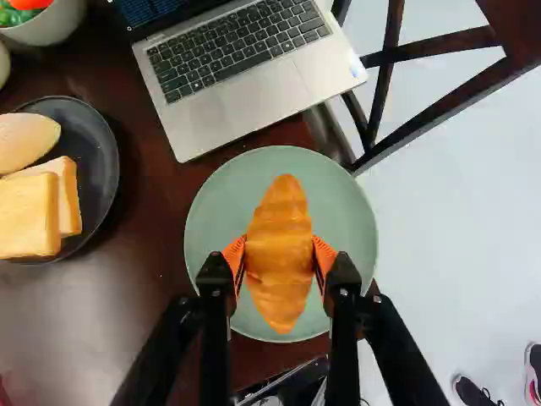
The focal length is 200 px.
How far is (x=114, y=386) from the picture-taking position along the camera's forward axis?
10.18 inches

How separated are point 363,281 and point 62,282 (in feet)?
1.358

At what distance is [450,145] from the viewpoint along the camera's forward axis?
3.249ft

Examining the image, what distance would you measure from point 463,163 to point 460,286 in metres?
0.594

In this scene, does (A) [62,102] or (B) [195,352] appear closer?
(B) [195,352]

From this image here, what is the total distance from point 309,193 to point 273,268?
0.481 feet

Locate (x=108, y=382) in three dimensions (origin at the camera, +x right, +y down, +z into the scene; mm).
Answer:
(-229, 231, 259)

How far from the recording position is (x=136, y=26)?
0.955 feet

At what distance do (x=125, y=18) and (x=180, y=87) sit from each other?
0.126 metres

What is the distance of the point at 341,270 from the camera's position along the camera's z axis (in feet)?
0.430

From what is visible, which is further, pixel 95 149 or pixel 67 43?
pixel 67 43

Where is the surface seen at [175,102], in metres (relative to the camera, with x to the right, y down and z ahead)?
(-0.150, -0.159, 0.291)

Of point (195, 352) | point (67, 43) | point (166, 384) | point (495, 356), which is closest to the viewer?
point (166, 384)

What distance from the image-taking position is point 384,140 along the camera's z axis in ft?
1.499

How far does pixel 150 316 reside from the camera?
26.9 cm

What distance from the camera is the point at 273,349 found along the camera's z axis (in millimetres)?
262

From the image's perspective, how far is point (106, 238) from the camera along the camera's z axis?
282 mm

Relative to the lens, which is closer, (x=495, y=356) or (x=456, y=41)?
(x=456, y=41)

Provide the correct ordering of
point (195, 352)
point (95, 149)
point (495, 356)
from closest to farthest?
point (195, 352) → point (95, 149) → point (495, 356)

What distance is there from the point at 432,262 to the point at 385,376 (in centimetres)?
106.8

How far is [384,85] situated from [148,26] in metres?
0.456

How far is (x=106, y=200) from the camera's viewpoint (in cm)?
27.9

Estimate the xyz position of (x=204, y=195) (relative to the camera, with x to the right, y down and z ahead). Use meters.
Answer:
(-0.100, -0.021, 0.272)
